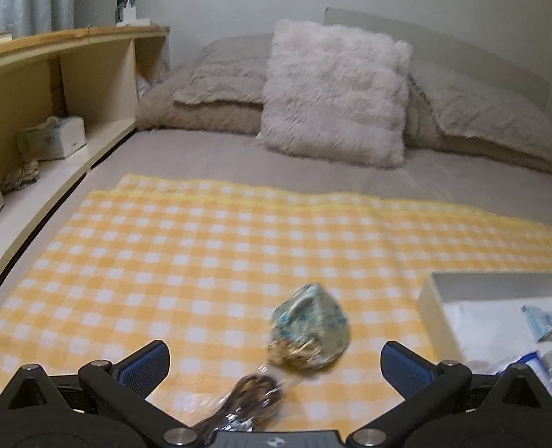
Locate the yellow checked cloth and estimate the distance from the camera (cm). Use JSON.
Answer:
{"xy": [190, 255], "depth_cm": 40.6}

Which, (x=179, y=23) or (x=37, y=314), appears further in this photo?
(x=179, y=23)

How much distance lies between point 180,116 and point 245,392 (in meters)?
0.75

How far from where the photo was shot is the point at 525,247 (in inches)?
19.14

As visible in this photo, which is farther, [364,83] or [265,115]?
[265,115]

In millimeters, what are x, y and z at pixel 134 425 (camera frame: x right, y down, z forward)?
(-32, 44, 56)

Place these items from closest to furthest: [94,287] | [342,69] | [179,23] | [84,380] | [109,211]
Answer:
[84,380]
[94,287]
[109,211]
[342,69]
[179,23]

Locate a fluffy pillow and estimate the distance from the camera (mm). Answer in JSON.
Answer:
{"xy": [336, 93], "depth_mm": 683}

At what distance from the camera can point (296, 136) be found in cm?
71.7

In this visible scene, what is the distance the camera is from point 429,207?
0.56m

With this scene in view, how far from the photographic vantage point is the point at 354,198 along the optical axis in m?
0.57

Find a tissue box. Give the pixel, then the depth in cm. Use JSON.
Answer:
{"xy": [52, 138], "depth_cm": 56.6}

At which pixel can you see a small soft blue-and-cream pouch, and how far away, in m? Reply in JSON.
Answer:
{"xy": [311, 333], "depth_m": 0.280}

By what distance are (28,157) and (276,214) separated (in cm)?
62.0

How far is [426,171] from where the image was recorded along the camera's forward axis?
727 mm

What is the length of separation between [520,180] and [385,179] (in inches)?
21.06

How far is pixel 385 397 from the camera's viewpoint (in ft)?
0.84

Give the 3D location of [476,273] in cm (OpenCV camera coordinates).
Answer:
(25.7, 5.5, 34.8)

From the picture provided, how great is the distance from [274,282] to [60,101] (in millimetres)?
878

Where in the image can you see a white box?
(438,299)

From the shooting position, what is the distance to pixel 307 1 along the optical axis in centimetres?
95.0

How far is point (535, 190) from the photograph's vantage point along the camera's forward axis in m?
0.74
